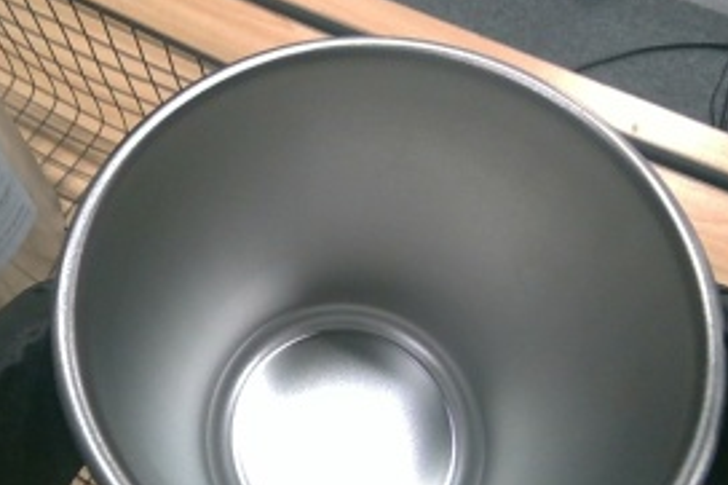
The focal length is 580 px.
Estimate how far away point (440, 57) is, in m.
0.09
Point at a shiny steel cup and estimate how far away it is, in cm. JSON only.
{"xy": [389, 349], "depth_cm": 12.6}
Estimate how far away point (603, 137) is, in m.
0.08
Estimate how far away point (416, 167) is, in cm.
9.7
